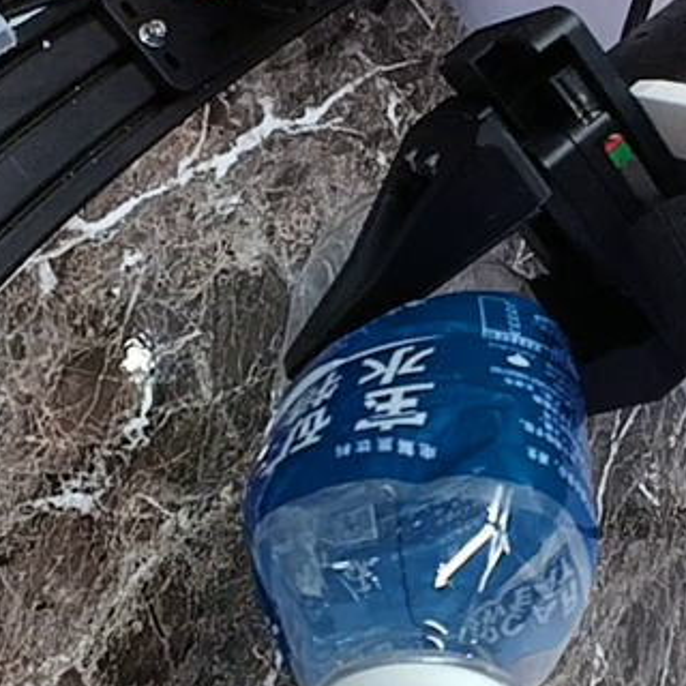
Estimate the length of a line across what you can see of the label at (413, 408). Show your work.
Real span: about 5.4 cm
Edge pixels: (281, 402), (583, 416)
Apparent span = sqrt((583 - 281)^2 + (416 - 402)^2) = 302 px
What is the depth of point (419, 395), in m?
0.117
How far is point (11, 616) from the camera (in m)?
0.256
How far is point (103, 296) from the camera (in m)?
0.292
